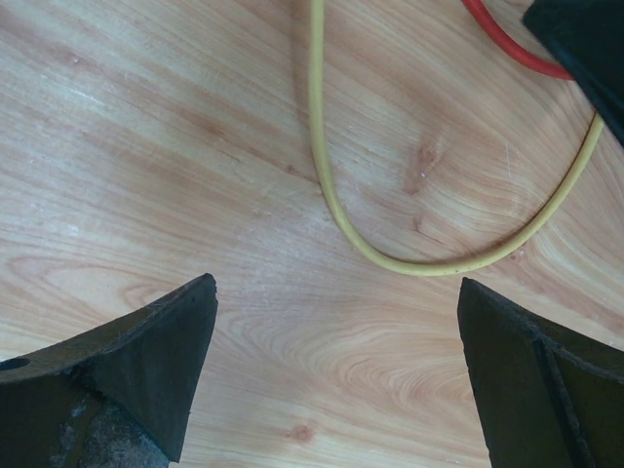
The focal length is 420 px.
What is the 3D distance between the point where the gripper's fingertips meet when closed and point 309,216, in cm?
6.3

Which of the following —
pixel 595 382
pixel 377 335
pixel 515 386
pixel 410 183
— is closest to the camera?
pixel 595 382

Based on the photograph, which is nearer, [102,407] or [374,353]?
[102,407]

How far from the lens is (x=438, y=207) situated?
224mm

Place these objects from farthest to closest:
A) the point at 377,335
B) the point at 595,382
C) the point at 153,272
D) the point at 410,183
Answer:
1. the point at 377,335
2. the point at 410,183
3. the point at 153,272
4. the point at 595,382

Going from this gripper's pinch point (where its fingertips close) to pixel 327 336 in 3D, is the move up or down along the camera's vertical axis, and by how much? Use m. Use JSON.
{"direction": "down", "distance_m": 0.038}

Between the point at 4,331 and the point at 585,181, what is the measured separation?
314mm

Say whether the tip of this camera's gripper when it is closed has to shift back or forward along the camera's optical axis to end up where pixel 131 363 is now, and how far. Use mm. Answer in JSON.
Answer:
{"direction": "back", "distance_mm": 59}

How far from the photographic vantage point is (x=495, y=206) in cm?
23.5

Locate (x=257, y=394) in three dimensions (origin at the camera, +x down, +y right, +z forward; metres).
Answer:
(0.088, -0.029, 0.231)

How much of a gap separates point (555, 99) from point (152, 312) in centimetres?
22.8

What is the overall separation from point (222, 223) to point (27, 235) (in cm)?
7.6

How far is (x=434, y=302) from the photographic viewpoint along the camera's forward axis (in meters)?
0.245

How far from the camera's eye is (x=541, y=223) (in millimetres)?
245

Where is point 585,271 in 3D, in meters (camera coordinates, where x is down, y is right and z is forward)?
(0.026, 0.188, 0.276)

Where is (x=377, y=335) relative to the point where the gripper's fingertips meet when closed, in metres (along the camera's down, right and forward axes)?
(0.040, 0.030, 0.093)

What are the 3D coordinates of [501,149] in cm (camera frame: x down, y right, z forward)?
(-4.6, 10.4, 22.3)

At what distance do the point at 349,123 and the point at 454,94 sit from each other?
0.188 feet

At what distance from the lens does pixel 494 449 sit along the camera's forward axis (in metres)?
0.111

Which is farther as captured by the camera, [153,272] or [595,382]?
[153,272]

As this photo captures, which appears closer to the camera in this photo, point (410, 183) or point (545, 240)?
point (410, 183)

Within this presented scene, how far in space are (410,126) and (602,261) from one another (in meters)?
0.183

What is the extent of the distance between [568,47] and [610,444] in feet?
0.437

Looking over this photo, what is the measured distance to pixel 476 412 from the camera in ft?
0.952

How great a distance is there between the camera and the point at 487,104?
0.212 m

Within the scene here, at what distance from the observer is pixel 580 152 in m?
0.239

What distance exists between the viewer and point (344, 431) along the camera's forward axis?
0.259 m
